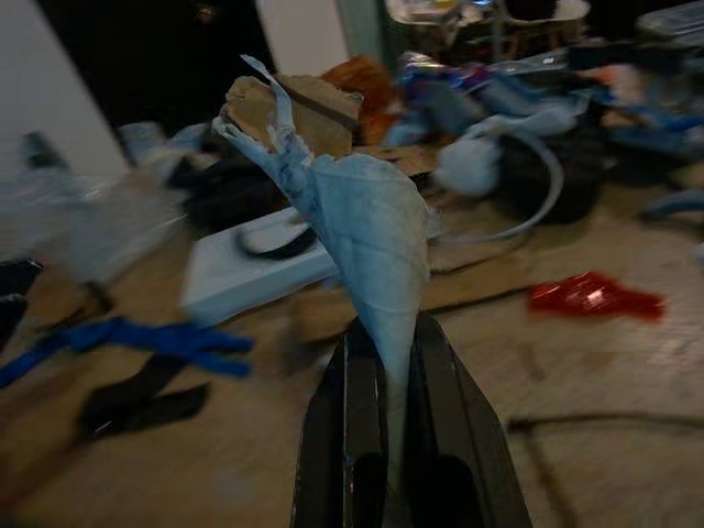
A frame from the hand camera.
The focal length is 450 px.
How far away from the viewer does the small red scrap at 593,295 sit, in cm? 23.5 cm.
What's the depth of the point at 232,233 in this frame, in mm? 344 mm.
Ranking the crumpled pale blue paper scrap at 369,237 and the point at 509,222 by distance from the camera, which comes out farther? The point at 509,222.
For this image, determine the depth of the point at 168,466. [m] 0.210 m.
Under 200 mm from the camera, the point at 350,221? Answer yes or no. Yes.
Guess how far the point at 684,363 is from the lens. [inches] 7.7 in.
